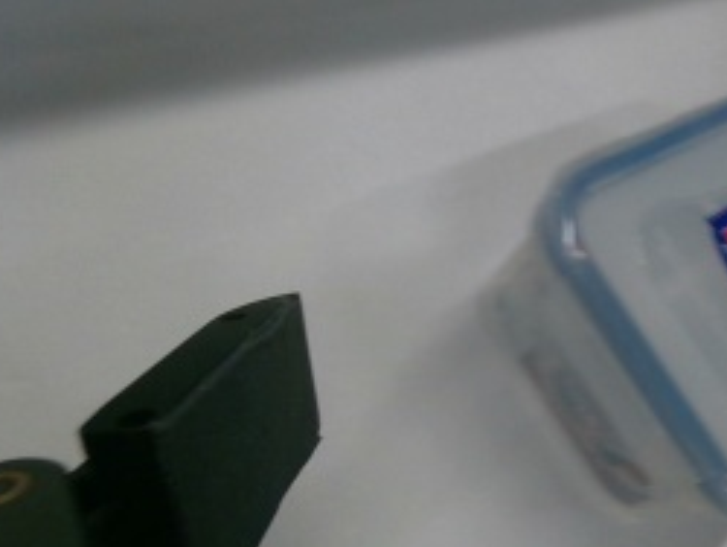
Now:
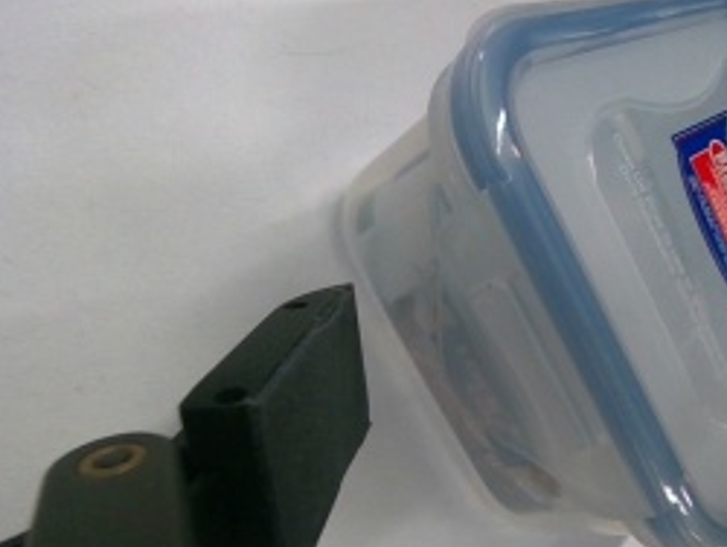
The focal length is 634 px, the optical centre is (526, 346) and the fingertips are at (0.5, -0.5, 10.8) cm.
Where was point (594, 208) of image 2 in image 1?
[641, 280]
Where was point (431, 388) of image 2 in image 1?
[555, 414]
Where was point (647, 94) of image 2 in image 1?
[685, 191]
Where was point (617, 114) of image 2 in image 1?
[659, 212]
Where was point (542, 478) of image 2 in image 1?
[636, 471]
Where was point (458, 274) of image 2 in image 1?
[556, 333]
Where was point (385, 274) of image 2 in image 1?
[517, 338]
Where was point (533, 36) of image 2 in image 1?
[591, 175]
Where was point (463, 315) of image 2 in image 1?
[565, 359]
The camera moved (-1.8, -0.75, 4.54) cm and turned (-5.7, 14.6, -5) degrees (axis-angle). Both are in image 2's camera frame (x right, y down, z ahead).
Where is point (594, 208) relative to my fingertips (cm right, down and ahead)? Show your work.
Same point in image 1: (641, 280)
Lens distortion: small
With the camera's turn undone = (641, 280) rotated by (5.7, -14.6, 5) degrees = (487, 220)
Parallax in x = 487 - 594 = -107 px
Pixels from centre = 487 - 526 = -39 px
Depth = (focal length · move right - pixels from centre · move ahead) / parallax = (634 · (-1.8) - (-39) · 4.54) / (-107) = (-1141.2 - (-177.06)) / (-107) = -964.14 / (-107) = 9.0 cm
Right of the camera = (x - centre x) · depth / focal length = (594 - 526) · 9.0 / 634 = 1.0 cm
Down from the camera = (y - centre y) · depth / focal length = (208 - 346) · 9.0 / 634 = -2.0 cm
From the fingertips = (right, down, depth) - fingertips = (1.0, -2.0, 9.0) - (0.5, -0.5, 10.8) = (0.5, -1.5, -1.8) cm
Would the fingertips close on that exact spot? no
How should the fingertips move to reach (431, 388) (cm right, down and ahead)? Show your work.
Same point in image 1: (555, 414)
Lens distortion: small
With the camera's turn undone = (555, 414) rotated by (5.7, -14.6, 5) degrees = (388, 346)
Parallax in x = 388 - 431 = -43 px
Pixels from centre = 388 - 526 = -138 px
Depth = (focal length · move right - pixels from centre · move ahead) / parallax = (634 · (-1.8) - (-138) · 4.54) / (-43) = (-1141.2 - (-626.52)) / (-43) = -514.68 / (-43) = 12.0 cm
Right of the camera = (x - centre x) · depth / focal length = (431 - 526) · 12.0 / 634 = -1.8 cm
Down from the camera = (y - centre y) · depth / focal length = (388 - 346) · 12.0 / 634 = 0.8 cm
From the fingertips = (right, down, depth) - fingertips = (-1.8, 0.8, 12.0) - (0.5, -0.5, 10.8) = (-2.3, 1.3, 1.2) cm
Would the fingertips close on that exact spot? maybe
